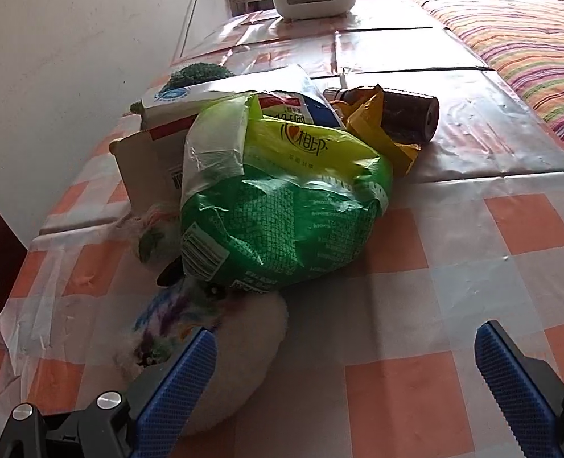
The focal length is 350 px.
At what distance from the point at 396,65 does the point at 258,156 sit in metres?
0.361

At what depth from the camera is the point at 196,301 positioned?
0.507 ft

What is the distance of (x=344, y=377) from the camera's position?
163 mm

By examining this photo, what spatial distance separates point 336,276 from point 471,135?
201mm

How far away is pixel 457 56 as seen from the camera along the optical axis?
439mm

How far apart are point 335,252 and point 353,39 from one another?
528 millimetres

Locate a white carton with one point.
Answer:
(206, 95)

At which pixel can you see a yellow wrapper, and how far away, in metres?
[374,123], 0.241 metres

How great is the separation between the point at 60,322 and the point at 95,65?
0.659m

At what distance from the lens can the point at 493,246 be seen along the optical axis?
0.641 ft

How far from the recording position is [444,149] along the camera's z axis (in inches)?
10.87

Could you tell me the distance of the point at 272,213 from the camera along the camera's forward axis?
161 millimetres

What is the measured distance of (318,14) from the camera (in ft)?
2.310

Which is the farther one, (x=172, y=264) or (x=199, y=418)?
(x=172, y=264)

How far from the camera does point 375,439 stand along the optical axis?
0.446ft

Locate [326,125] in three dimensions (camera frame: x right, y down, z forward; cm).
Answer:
(2.8, -6.9, 22.6)

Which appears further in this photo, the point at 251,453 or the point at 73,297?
the point at 73,297

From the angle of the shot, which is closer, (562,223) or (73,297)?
(562,223)

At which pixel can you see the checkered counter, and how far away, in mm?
(460, 276), 187 mm

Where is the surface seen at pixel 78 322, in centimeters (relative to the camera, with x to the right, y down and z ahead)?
(-15.6, 6.8, 22.5)

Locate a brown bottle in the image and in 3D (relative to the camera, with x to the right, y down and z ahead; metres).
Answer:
[411,117], at (0.108, -0.096, 0.274)
